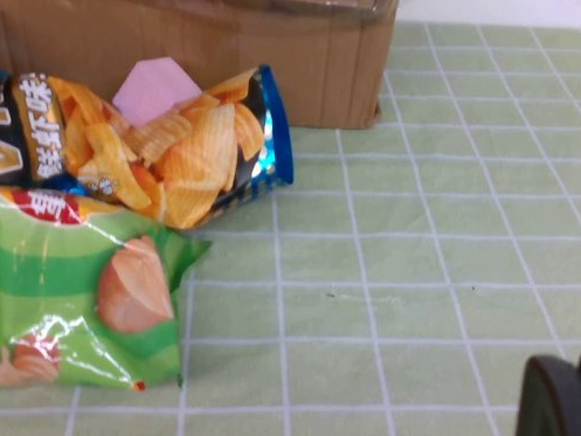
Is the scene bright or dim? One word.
Bright

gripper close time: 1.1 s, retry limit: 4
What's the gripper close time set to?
1.1 s

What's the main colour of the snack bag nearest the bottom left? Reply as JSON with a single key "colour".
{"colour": "green"}

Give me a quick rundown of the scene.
Two shiny snack bags lie on the left side of a surface with a pale grid pattern, with a small pink object behind them. A brown cardboard box sits along the back. The right side is mostly clear, apart from a dark object poking in at the bottom right corner.

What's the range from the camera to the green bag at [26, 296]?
30.4 cm

